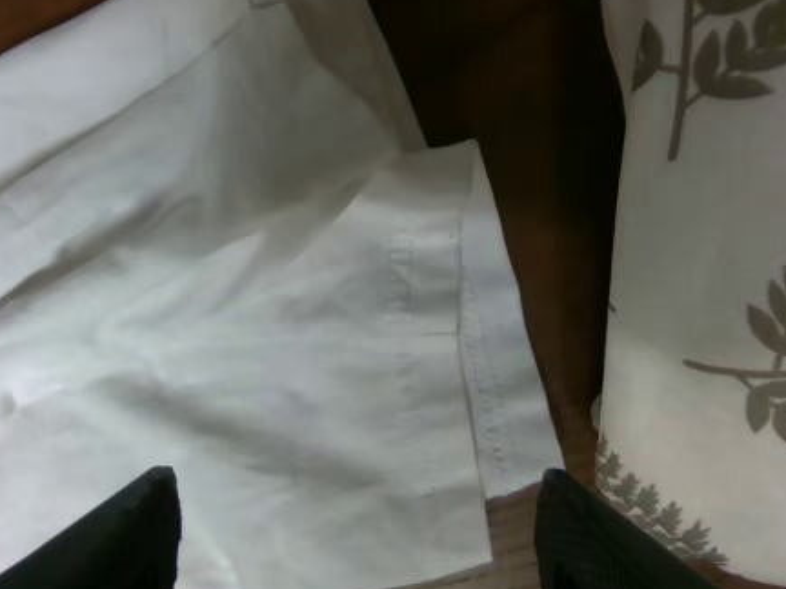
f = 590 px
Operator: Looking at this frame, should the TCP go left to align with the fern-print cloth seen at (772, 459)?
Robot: Nope
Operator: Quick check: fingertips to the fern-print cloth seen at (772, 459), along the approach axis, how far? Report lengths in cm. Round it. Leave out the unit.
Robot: 3
